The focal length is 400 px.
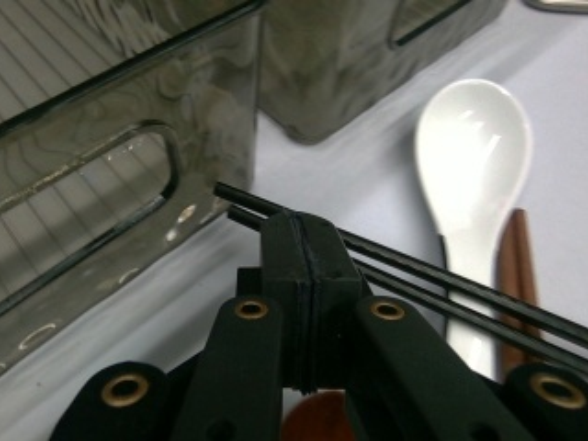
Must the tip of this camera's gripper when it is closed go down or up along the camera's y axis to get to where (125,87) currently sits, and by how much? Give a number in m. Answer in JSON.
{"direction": "up", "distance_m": 0.032}

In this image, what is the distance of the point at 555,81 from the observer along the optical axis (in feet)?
0.663

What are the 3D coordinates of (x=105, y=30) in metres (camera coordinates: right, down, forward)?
(-0.087, -0.088, 0.175)

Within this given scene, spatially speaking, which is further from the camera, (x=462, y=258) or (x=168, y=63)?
(x=462, y=258)

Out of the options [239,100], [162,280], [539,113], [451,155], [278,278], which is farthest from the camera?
[539,113]

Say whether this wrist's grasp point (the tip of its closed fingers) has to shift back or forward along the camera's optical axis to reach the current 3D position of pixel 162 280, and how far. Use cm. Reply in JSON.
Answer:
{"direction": "forward", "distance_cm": 1.8}

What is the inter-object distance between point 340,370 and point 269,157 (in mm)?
101

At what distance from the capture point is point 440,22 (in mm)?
167

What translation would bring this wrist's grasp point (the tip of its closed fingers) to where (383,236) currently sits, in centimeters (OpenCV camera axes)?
(3.2, -0.1, 3.6)

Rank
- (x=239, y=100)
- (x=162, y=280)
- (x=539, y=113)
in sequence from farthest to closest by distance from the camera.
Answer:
(x=539, y=113), (x=162, y=280), (x=239, y=100)

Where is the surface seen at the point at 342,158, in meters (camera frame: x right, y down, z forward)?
(0.019, -0.025, 0.164)

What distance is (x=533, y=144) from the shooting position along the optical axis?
180 millimetres

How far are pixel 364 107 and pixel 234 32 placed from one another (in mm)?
98

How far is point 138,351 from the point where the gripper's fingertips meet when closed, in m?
0.060

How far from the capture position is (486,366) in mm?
103

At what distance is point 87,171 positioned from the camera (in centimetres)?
8.0

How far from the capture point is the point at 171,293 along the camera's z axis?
0.424ft

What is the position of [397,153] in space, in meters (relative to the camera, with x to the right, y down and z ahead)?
(0.042, -0.028, 0.169)

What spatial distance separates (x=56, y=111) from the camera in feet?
0.213

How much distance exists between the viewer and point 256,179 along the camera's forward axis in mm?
155

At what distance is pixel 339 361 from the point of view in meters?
0.078

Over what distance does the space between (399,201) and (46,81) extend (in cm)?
16.0

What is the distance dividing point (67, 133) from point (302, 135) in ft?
0.342

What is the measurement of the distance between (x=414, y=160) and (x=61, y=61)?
16.2 centimetres

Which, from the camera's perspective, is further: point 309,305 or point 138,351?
point 138,351

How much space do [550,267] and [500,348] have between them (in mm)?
60
